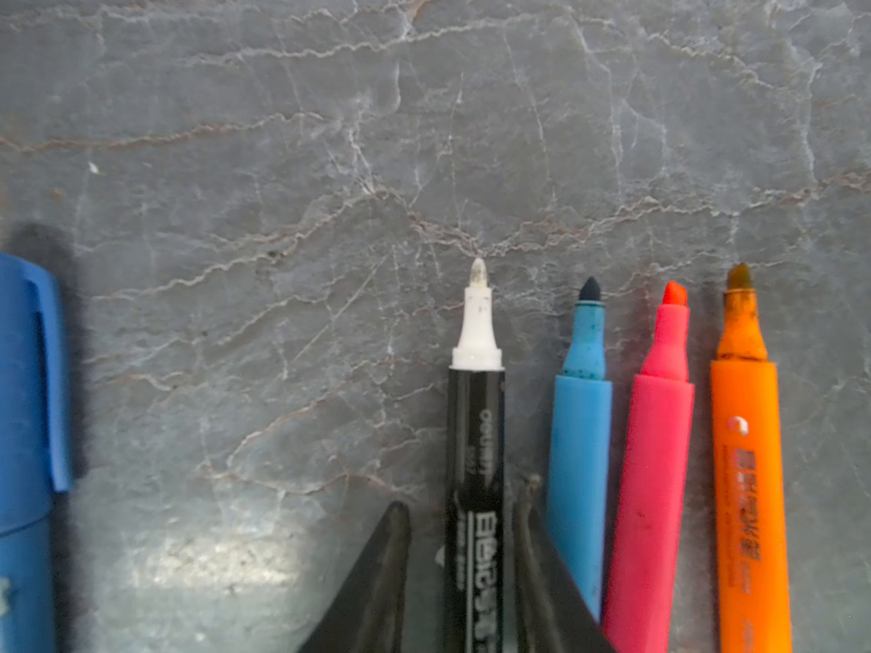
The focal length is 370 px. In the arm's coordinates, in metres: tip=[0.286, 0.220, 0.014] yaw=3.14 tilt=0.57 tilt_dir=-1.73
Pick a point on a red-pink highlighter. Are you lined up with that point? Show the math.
Red-pink highlighter: at (658, 452)
Where the gripper would land: (455, 527)
Error right in the image ~ 0.051 m
Error up in the image ~ 0.018 m
Image right, in the arm's axes = (cos(yaw), sin(yaw)) = (cos(3.14), sin(3.14)) = (-1.000, 0.002)
Image up, in the arm's axes = (-sin(yaw), cos(yaw)) = (-0.002, -1.000)
Move = error right * image right + error up * image up = 0.051 * (-1.000, 0.002) + 0.018 * (-0.002, -1.000) = (-0.051, -0.018) m
Target = tip + move = (0.286, 0.220) + (-0.051, -0.018) = (0.235, 0.202) m
Distance to move = sqrt((-0.051)**2 + (-0.018)**2) = 0.054 m
Lined up (within 0.02 m)? 0.054 >= 0.02, so no
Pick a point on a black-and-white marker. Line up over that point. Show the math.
Black-and-white marker: at (476, 441)
Where the gripper would land: (455, 527)
Error right in the image ~ 0.004 m
Error up in the image ~ 0.022 m
Image right, in the arm's axes = (cos(yaw), sin(yaw)) = (cos(3.14), sin(3.14)) = (-1.000, 0.002)
Image up, in the arm's axes = (-sin(yaw), cos(yaw)) = (-0.002, -1.000)
Move = error right * image right + error up * image up = 0.004 * (-1.000, 0.002) + 0.022 * (-0.002, -1.000) = (-0.004, -0.022) m
Target = tip + move = (0.286, 0.220) + (-0.004, -0.022) = (0.282, 0.198) m
Distance to move = sqrt((-0.004)**2 + (-0.022)**2) = 0.022 m
Lined up before moving (within 0.02 m)? 0.022 >= 0.02, so no
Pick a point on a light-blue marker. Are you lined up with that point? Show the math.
Light-blue marker: at (581, 441)
Where the gripper would land: (455, 527)
Error right in the image ~ 0.030 m
Error up in the image ~ 0.021 m
Image right, in the arm's axes = (cos(yaw), sin(yaw)) = (cos(3.14), sin(3.14)) = (-1.000, 0.002)
Image up, in the arm's axes = (-sin(yaw), cos(yaw)) = (-0.002, -1.000)
Move = error right * image right + error up * image up = 0.030 * (-1.000, 0.002) + 0.021 * (-0.002, -1.000) = (-0.030, -0.021) m
Target = tip + move = (0.286, 0.220) + (-0.030, -0.021) = (0.256, 0.199) m
Distance to move = sqrt((-0.030)**2 + (-0.021)**2) = 0.037 m
Lined up (within 0.02 m)? 0.037 >= 0.02, so no
